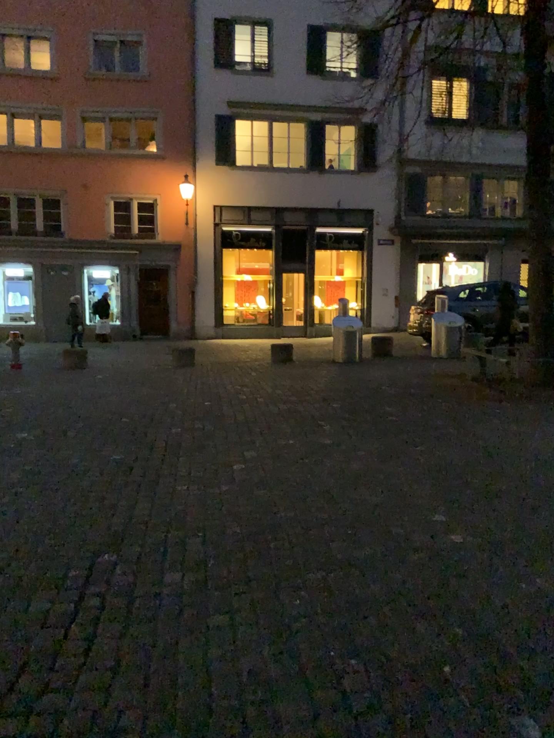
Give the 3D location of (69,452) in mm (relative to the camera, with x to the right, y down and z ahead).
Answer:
(-1595, 709, 4719)

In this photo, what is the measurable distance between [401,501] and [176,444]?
205 centimetres

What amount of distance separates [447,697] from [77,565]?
5.71 feet

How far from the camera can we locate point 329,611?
2.42 metres

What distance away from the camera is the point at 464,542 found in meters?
3.08

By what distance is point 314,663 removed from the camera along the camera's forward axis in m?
2.09

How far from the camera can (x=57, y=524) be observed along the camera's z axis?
10.9 ft

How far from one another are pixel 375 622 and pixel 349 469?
6.54 feet

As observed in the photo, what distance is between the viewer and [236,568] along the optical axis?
281cm

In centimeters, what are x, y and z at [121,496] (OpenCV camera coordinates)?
(-96, 84, 379)

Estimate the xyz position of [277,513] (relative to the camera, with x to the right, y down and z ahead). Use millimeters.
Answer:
(7, 870, 3488)

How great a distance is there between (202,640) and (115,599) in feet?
1.63

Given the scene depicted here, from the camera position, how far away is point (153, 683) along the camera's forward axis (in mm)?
1991

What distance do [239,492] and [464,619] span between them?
1781 mm

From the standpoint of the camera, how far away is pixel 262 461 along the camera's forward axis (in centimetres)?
453

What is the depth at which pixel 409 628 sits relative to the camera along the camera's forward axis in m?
2.30

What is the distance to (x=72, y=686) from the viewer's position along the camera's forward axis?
1981mm
